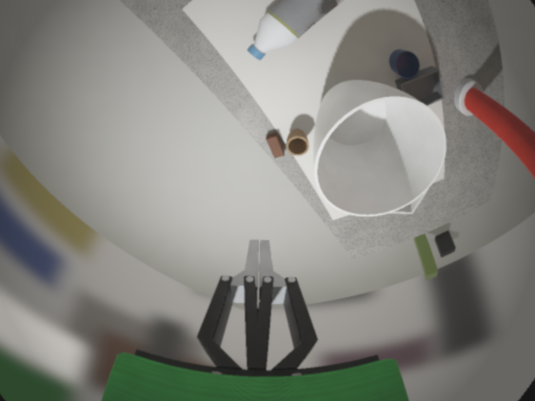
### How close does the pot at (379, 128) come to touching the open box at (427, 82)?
1.2 in

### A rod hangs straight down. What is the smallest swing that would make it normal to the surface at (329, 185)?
85°

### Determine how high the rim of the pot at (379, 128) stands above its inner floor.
6.9 in

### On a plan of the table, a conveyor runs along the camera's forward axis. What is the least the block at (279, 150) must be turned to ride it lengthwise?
26°

